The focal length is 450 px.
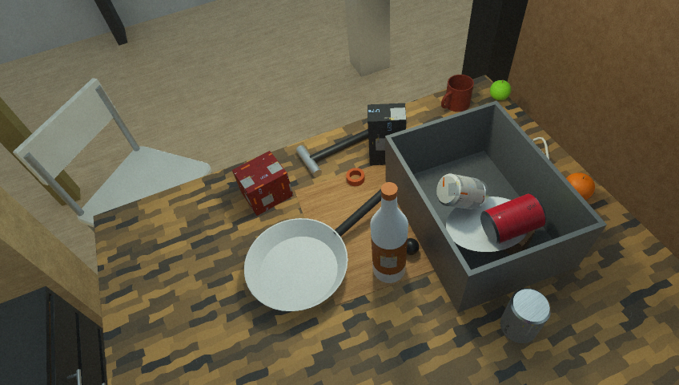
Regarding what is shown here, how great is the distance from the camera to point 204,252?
1124 millimetres

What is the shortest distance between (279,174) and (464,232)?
1.531ft

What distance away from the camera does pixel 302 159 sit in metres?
1.268

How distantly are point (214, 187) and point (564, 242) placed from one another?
0.878 m

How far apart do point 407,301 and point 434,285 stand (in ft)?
0.238

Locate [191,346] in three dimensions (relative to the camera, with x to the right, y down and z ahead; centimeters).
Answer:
(-32.2, 33.5, 97.8)

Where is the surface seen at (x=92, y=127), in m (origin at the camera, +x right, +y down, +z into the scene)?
(-1.000, -0.261, 1.819)

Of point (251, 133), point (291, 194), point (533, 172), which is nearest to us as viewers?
point (533, 172)

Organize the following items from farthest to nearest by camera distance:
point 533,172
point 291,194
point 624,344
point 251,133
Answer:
1. point 251,133
2. point 291,194
3. point 533,172
4. point 624,344

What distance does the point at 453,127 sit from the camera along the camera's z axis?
1.125 metres

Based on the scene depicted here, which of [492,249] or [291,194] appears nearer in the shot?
[492,249]

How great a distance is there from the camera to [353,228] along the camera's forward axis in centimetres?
112.6

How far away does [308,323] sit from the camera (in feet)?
3.239

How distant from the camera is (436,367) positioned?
907 mm

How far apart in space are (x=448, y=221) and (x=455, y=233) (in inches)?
1.53

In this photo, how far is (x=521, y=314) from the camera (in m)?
0.847

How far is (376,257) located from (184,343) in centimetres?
46.2

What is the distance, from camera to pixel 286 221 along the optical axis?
110.3cm

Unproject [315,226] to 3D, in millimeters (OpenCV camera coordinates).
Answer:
(-60, 83, 1102)

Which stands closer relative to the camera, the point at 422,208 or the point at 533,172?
the point at 422,208

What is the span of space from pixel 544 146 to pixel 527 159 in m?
0.224

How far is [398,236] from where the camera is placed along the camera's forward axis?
0.880 metres
